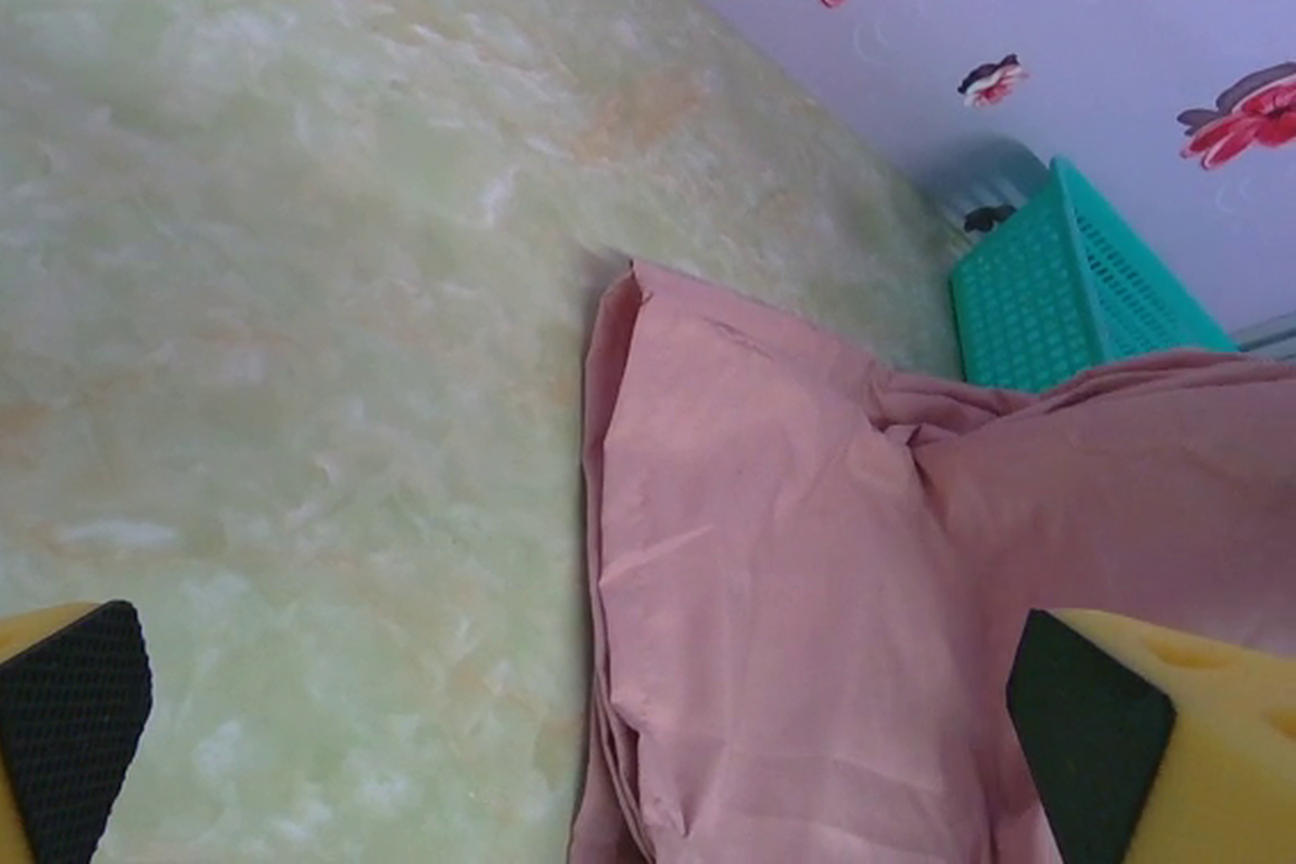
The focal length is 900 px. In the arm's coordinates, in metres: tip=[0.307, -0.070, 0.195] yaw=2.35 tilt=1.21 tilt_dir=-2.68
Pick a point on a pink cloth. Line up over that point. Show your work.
Pink cloth: pixel (830, 533)
Spot straight below the gripper: (80, 753)
Error right in the picture ~ 0.299 m
Error up in the picture ~ 0.125 m
Picture right, in the arm's axes = (cos(yaw), sin(yaw)) = (cos(2.35), sin(2.35)) = (-0.703, 0.711)
Picture up, in the arm's axes = (-sin(yaw), cos(yaw)) = (-0.711, -0.703)
Move = error right * picture right + error up * picture up = 0.299 * (-0.703, 0.711) + 0.125 * (-0.711, -0.703) = (-0.299, 0.125) m
Goal = tip + move = (0.307, -0.070) + (-0.299, 0.125) = (0.008, 0.055) m
Distance to move = sqrt((-0.299)**2 + 0.125**2) = 0.324 m
Lined up before the move (within 0.02 m)? 0.324 >= 0.02, so no
